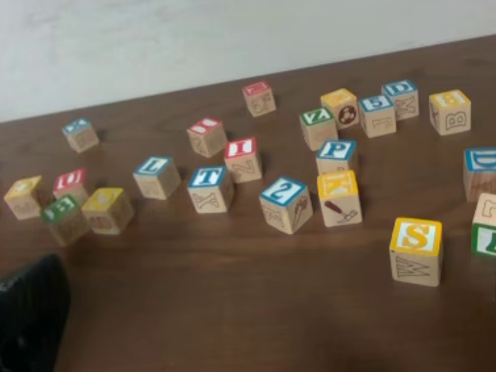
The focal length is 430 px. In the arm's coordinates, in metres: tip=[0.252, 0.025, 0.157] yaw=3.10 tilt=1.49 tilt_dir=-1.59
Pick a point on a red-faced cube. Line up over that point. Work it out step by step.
Red-faced cube: at (242, 159)
Where the gripper would land: below the picture
Error right in the picture ≈ -0.065 m
Error up in the picture ≈ 0.272 m
Picture right, in the arm's axes = (cos(yaw), sin(yaw)) = (cos(3.10), sin(3.10)) = (-0.999, 0.042)
Picture up, in the arm's axes = (-sin(yaw), cos(yaw)) = (-0.042, -0.999)
Move = error right × picture right + error up × picture up = -0.065 × (-0.999, 0.042) + 0.272 × (-0.042, -0.999) = (0.054, -0.274) m
Target = tip + move = (0.252, 0.025) + (0.054, -0.274) = (0.306, -0.249) m
Distance to move = √(0.054² + (-0.274)²) = 0.279 m
Already lined up (within 0.02 m)? 0.279 ≥ 0.02, so no
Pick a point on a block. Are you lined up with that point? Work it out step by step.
Block: at (417, 233)
Where the gripper would land: below the picture
Error right in the picture ≈ 0.061 m
Error up in the picture ≈ 0.143 m
Picture right, in the arm's axes = (cos(yaw), sin(yaw)) = (cos(3.10), sin(3.10)) = (-0.999, 0.042)
Picture up, in the arm's axes = (-sin(yaw), cos(yaw)) = (-0.042, -0.999)
Move = error right × picture right + error up × picture up = 0.061 × (-0.999, 0.042) + 0.143 × (-0.042, -0.999) = (-0.067, -0.140) m
Target = tip + move = (0.252, 0.025) + (-0.067, -0.140) = (0.185, -0.115) m
Distance to move = √((-0.067)² + (-0.140)²) = 0.155 m
Lined up (within 0.02 m)? 0.155 ≥ 0.02, so no
